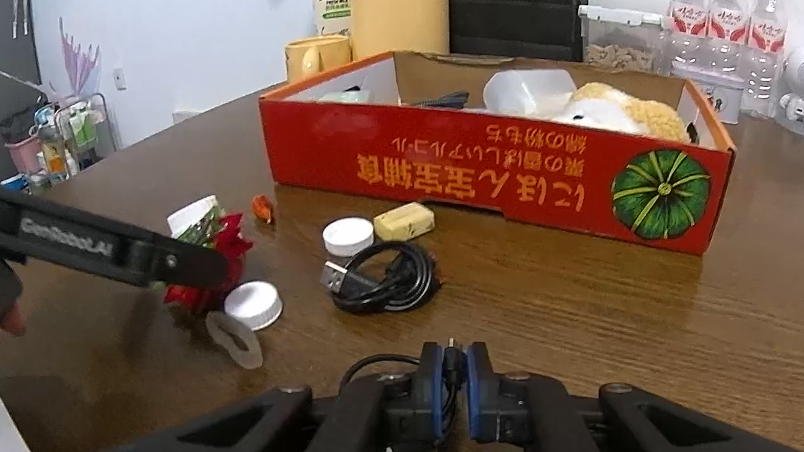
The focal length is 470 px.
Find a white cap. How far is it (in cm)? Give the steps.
Pixel: (345, 236)
Endpoints: (323, 237), (374, 237)
Span in pixels = 374 - 323 = 51 px
Actual span ~ 3.1 cm
Depth = focal length * actual span / span in pixels = 470 * 3.1 / 51 = 28.6 cm
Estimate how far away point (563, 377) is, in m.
0.189
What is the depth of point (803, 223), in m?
0.302
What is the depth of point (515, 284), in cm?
24.5
